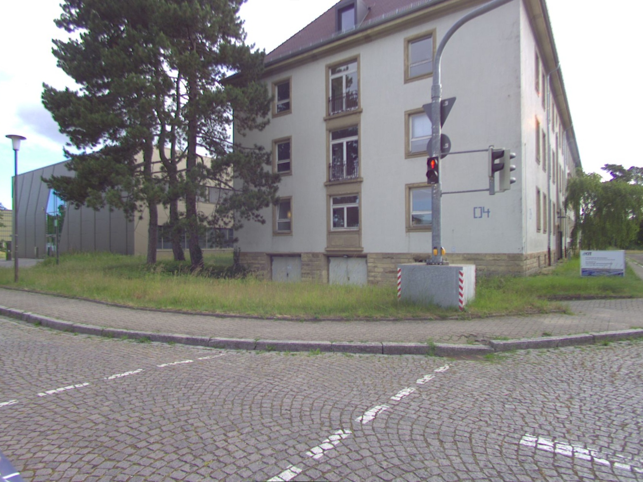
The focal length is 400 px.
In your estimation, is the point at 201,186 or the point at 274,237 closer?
the point at 201,186

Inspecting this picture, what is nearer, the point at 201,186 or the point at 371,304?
the point at 371,304

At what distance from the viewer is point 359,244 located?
20.8m

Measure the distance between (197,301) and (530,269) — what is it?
14.7 m

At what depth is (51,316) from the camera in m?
8.34

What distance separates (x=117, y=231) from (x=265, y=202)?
71.6 ft

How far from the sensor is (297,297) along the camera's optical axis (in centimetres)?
1039

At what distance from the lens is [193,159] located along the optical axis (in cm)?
1817

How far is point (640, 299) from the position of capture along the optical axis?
460 inches

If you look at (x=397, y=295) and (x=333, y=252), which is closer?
(x=397, y=295)

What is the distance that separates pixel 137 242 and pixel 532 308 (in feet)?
102

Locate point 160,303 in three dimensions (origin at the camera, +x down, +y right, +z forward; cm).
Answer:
(145, -388, 943)

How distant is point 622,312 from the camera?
31.4 feet

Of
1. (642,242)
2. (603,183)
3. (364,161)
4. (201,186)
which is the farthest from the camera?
(642,242)

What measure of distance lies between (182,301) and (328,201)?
13500mm

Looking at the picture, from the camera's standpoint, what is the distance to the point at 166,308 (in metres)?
8.84

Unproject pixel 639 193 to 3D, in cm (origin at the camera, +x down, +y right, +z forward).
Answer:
(-328, 2266, 3007)

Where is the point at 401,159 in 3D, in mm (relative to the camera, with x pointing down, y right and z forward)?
(-3826, 3831, 19582)

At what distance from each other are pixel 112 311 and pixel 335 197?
47.4 ft

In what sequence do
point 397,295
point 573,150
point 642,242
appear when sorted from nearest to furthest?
point 397,295
point 573,150
point 642,242

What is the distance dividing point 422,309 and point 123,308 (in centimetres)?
686

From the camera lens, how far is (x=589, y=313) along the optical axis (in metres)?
9.04

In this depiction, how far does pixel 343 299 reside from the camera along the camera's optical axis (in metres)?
8.89
